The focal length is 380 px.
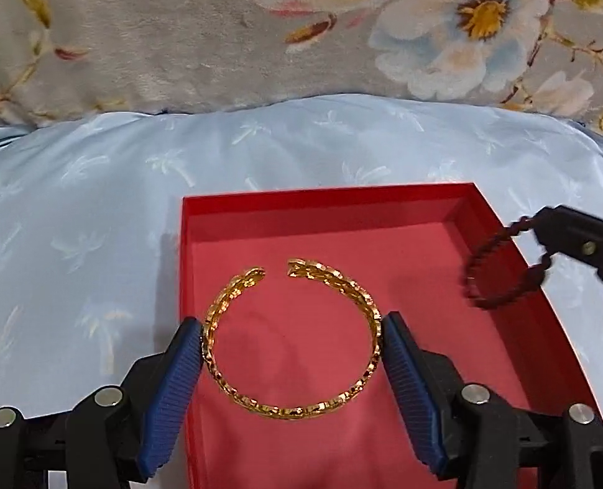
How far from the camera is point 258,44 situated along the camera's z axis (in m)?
0.356

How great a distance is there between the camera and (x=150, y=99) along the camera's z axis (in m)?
0.391

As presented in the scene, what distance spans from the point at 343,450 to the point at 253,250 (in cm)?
16.0

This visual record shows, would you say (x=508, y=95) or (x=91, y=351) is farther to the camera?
(x=508, y=95)

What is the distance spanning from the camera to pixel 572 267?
1.033 feet

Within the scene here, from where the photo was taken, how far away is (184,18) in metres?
0.313

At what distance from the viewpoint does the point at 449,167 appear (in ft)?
1.147

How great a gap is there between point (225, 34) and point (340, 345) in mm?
310

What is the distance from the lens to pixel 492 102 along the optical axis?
46.1 cm

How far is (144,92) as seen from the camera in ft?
1.248

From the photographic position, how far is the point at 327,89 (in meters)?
0.424

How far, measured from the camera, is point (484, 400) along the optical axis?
68 mm

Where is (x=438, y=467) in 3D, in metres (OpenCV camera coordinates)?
(0.026, 0.043, 0.061)

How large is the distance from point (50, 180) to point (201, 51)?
7.91 inches

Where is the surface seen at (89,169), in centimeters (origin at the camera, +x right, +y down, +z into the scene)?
(-19.4, -6.6, 30.6)

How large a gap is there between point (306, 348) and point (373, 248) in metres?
0.105

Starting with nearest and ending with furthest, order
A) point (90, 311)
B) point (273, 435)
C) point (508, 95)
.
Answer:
point (273, 435), point (90, 311), point (508, 95)

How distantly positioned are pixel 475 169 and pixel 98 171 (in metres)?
0.362

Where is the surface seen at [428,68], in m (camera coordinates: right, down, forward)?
(0.153, -0.208, 0.405)

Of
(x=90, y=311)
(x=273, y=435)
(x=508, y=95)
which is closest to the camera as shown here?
(x=273, y=435)

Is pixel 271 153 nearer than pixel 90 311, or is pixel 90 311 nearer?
pixel 90 311

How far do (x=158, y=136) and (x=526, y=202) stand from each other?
1.260 feet

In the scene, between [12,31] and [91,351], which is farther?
[12,31]
